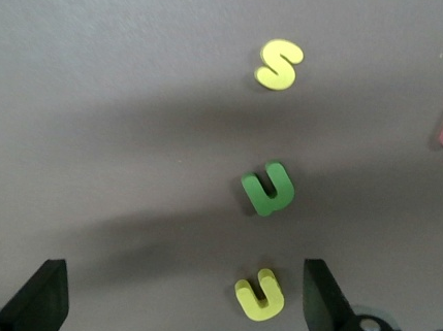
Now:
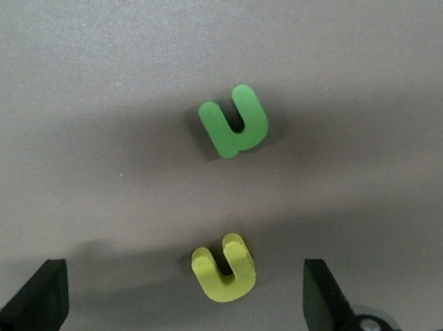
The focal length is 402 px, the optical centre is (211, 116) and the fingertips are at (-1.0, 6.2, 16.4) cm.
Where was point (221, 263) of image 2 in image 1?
[257, 291]
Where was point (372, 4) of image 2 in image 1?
[371, 100]
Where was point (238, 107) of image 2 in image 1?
[271, 179]
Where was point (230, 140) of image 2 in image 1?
[266, 203]
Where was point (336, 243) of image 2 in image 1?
[345, 275]
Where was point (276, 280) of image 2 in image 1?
[298, 303]
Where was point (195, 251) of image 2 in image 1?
[237, 282]
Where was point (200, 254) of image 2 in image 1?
[241, 284]
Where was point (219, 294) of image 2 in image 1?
[256, 314]
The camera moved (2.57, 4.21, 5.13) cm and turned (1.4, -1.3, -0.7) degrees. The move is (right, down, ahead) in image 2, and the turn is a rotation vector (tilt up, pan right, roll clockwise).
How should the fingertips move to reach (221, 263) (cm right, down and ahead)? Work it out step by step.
Same point in image 1: (257, 291)
Lens distortion: small
Without the rotation = (257, 291) rotated by (-1.4, 1.3, 0.7) degrees = (265, 304)
Disparity in x = 265 - 221 = 44 px
Pixels from centre = 265 - 211 = 54 px
Depth = (focal length × move right - pixels from centre × move ahead) / disparity = (402 × 2.57 - 54 × 5.13) / 44 = (1033.14 - 277.02) / 44 = 756.12 / 44 = 17.2 cm
Right of the camera = (x - centre x) × depth / focal length = (221 - 211) × 17.2 / 402 = 0.4 cm
Down from the camera = (y - centre y) × depth / focal length = (263 - 116) × 17.2 / 402 = 6.3 cm
From the fingertips = (right, down, depth) - fingertips = (0.4, 6.3, 17.2) - (-1.0, 6.2, 16.4) = (1.4, 0.1, 0.8) cm
Between the fingers? maybe
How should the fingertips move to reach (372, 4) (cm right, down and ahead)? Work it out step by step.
Same point in image 1: (371, 100)
Lens distortion: small
Without the rotation = (371, 100) rotated by (-1.4, 1.3, 0.7) degrees = (382, 112)
Disparity in y = 112 - 4 = 108 px
Pixels from centre = 112 - 116 = -4 px
Depth = (focal length × move down - pixels from centre × move ahead) / disparity = (402 × 4.21 - (-4) × 5.13) / 108 = (1692.42 - (-20.52)) / 108 = 1712.94 / 108 = 15.9 cm
Right of the camera = (x - centre x) × depth / focal length = (372 - 211) × 15.9 / 402 = 6.4 cm
Down from the camera = (y - centre y) × depth / focal length = (4 - 116) × 15.9 / 402 = -4.4 cm
From the fingertips = (right, down, depth) - fingertips = (6.4, -4.4, 15.9) - (-1.0, 6.2, 16.4) = (7.4, -10.6, -0.5) cm
Between the fingers? no
